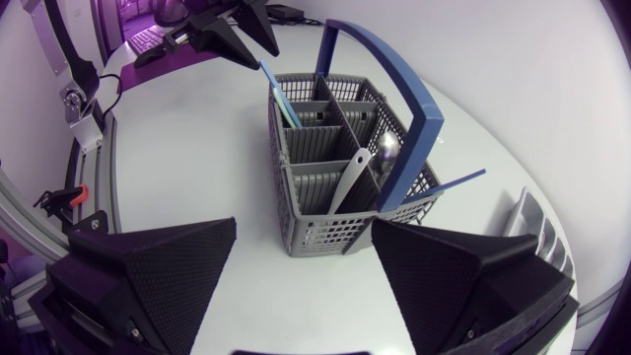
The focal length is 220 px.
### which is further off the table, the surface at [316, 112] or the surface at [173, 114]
The surface at [316, 112].

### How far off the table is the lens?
26.5 centimetres.

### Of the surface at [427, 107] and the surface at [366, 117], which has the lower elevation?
The surface at [366, 117].

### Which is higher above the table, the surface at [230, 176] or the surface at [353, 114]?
The surface at [353, 114].

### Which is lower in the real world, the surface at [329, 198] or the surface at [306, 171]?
The surface at [329, 198].

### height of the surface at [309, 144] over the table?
9.3 centimetres.

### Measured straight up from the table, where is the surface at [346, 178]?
10.3 centimetres.

